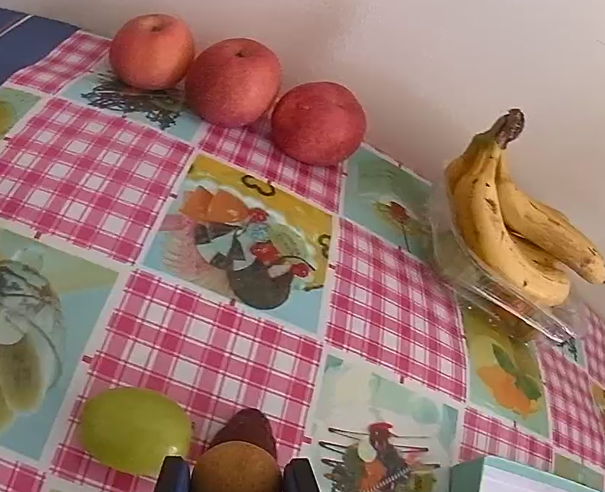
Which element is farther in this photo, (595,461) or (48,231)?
(595,461)

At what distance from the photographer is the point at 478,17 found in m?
0.358

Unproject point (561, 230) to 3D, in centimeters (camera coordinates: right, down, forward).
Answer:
(24.0, -2.8, 36.4)

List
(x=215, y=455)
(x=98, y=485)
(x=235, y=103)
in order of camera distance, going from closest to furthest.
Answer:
(x=215, y=455) → (x=98, y=485) → (x=235, y=103)

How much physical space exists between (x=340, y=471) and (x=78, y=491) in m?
0.146

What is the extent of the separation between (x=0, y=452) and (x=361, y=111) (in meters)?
0.361

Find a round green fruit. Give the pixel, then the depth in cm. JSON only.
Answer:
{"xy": [134, 437], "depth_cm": 16.5}

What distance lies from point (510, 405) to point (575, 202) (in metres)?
0.275

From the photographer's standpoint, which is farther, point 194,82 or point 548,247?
point 548,247

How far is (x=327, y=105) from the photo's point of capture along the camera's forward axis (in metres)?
0.352

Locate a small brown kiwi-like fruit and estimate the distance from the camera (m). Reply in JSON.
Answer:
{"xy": [236, 485], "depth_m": 0.106}

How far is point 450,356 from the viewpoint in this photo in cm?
32.3

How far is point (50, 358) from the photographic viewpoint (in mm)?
193

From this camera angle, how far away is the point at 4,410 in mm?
167

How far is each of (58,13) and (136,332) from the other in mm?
382

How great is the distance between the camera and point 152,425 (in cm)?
16.9

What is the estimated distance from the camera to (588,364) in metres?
0.465

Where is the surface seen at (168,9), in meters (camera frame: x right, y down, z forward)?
(-0.117, -0.243, 0.384)

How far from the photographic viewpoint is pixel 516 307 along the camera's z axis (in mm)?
345
